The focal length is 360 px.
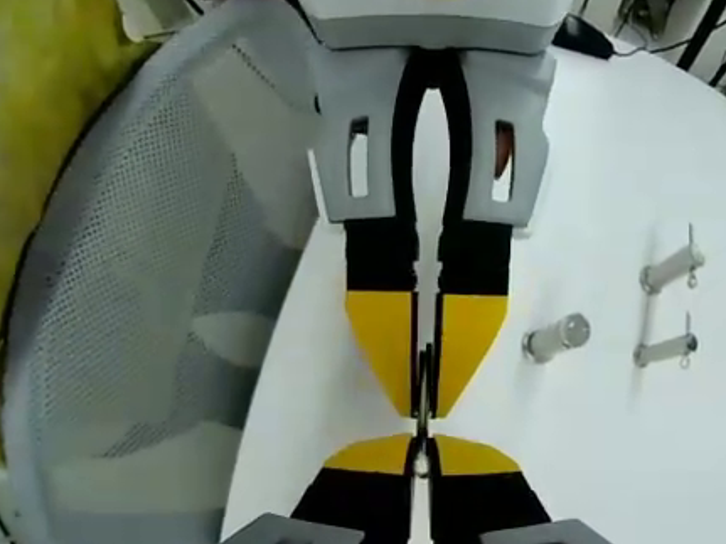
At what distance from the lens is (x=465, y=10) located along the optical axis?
0.075 meters

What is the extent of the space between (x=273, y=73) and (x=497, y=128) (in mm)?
211

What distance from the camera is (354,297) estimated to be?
112 millimetres

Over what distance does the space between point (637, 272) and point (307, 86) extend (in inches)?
12.51

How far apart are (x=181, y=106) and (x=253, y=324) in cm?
18.3

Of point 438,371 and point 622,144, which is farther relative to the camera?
point 622,144

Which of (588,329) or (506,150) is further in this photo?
(588,329)

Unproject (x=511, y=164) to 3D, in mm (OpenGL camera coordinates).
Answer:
(46, 35, -103)

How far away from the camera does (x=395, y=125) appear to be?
0.107 meters

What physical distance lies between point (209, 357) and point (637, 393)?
333 millimetres

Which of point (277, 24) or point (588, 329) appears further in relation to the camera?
point (277, 24)

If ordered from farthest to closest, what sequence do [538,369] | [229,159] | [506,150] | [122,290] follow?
[229,159] > [538,369] > [122,290] > [506,150]

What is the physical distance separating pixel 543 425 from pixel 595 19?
6.489 feet

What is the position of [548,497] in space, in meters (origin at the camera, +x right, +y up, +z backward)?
(0.124, -0.160, -0.188)

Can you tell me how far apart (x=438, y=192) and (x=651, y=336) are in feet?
0.696

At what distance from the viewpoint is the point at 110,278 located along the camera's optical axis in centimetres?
18.3

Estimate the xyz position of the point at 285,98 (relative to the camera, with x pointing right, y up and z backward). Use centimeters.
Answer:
(-6.6, 13.9, -26.1)

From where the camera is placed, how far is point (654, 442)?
18.3 cm

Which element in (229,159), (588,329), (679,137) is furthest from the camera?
(679,137)

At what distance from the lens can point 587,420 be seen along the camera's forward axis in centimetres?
20.2

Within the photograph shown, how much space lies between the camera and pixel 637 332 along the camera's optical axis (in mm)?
215

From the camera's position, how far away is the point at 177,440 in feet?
0.736

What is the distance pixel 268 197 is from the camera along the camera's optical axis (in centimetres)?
28.2
